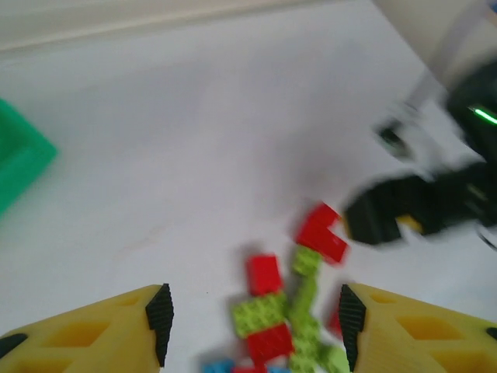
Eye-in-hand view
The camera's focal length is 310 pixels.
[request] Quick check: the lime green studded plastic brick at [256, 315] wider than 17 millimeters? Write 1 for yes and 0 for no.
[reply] 1
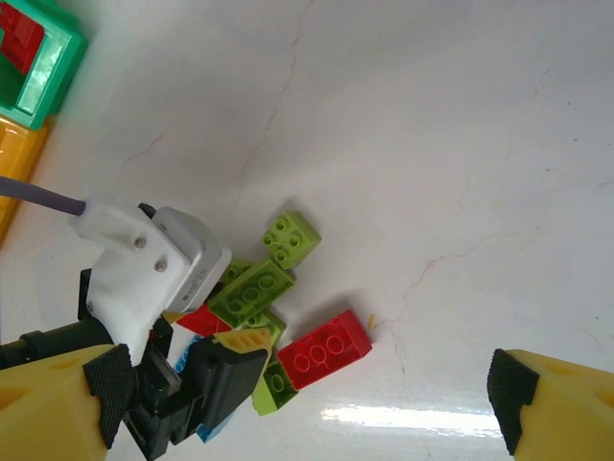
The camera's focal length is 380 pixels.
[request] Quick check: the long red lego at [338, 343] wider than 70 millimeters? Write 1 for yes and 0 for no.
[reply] 0
